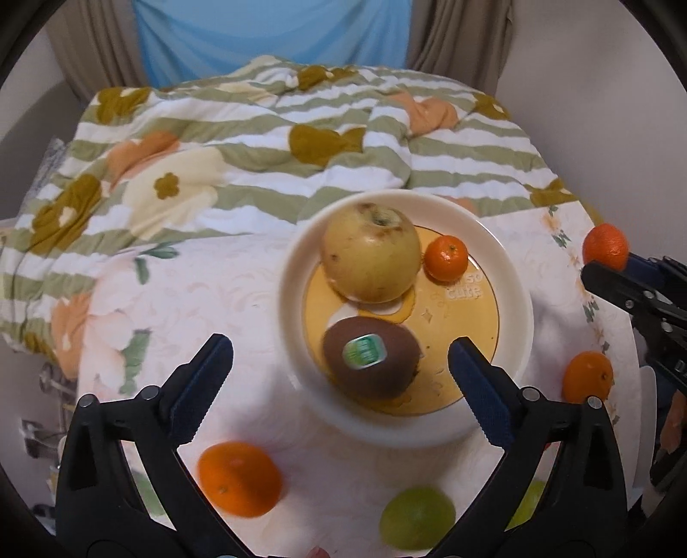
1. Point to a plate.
(458, 322)
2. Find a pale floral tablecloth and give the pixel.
(223, 292)
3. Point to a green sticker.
(372, 363)
